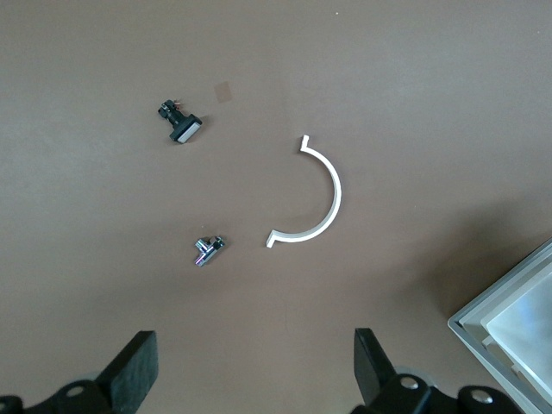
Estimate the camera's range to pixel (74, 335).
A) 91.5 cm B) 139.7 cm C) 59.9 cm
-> C) 59.9 cm
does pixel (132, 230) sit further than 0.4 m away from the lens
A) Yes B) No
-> A) Yes
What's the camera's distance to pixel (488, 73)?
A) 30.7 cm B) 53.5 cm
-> B) 53.5 cm
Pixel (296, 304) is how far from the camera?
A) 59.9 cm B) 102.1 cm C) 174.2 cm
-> A) 59.9 cm
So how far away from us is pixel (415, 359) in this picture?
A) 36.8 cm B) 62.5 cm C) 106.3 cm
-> B) 62.5 cm
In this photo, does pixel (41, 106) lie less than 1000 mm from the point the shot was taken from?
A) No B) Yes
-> B) Yes
